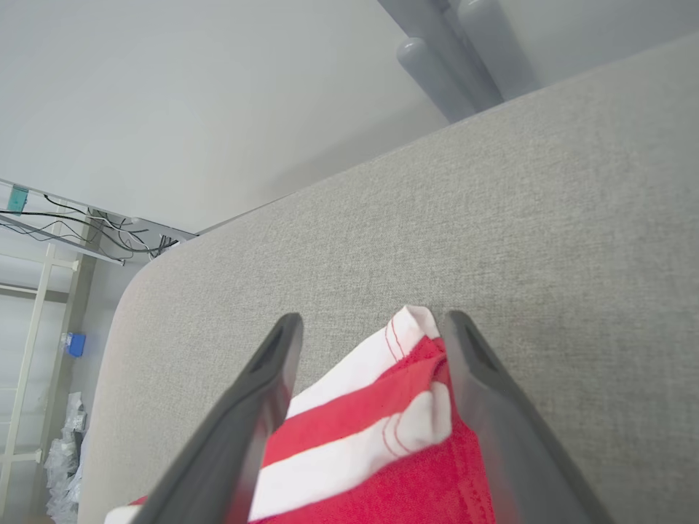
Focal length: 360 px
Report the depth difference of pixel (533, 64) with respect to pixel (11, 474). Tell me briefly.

Roughly -117.7 centimeters.

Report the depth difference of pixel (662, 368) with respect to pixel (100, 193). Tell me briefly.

Roughly -67.7 centimeters.

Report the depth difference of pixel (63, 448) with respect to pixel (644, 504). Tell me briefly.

Roughly 124.8 centimeters.

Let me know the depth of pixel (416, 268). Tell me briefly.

19.5 centimeters from the camera.

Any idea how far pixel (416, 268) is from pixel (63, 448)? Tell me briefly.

I get 175.5 centimeters.

